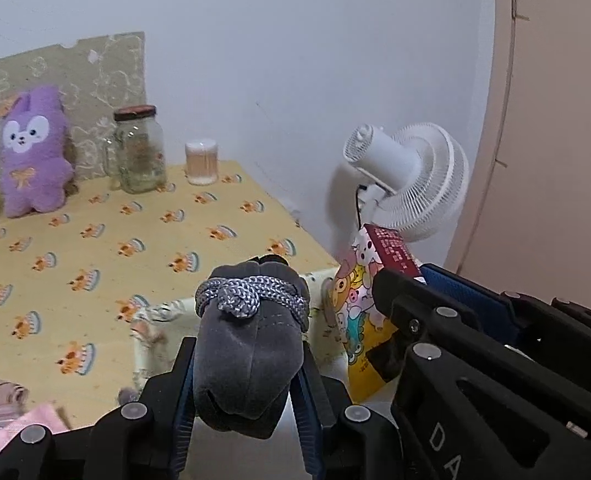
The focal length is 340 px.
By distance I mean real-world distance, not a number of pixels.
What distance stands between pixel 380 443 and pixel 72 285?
0.361m

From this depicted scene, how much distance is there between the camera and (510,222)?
0.983 meters

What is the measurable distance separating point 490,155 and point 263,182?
806mm

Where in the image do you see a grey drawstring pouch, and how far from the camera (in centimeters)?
(251,348), 9.0 centimeters

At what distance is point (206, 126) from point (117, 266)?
1.291 feet

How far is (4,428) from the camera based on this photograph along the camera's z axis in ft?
0.442

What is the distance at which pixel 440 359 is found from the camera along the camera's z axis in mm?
71

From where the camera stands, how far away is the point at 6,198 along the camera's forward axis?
0.406 metres

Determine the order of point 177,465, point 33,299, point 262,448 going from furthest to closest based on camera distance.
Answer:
1. point 33,299
2. point 262,448
3. point 177,465

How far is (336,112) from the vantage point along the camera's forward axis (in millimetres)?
767

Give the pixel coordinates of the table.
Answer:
(61, 260)

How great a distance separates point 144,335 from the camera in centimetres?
15.2

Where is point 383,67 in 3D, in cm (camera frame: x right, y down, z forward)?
(23.7, -43.3, 76.2)

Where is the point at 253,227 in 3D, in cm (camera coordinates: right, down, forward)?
(-5.6, -1.7, 44.8)

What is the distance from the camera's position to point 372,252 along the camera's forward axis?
0.152 m

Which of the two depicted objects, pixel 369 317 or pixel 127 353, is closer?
pixel 369 317

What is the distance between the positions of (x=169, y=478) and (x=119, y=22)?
658 mm

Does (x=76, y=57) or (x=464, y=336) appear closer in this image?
(x=464, y=336)

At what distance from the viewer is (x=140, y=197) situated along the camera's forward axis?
50.4 cm
